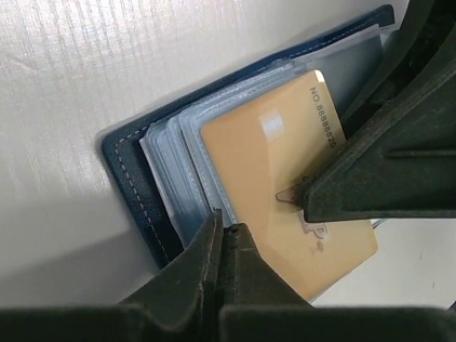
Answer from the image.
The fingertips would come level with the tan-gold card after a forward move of 2.8 centimeters.
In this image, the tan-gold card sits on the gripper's right.
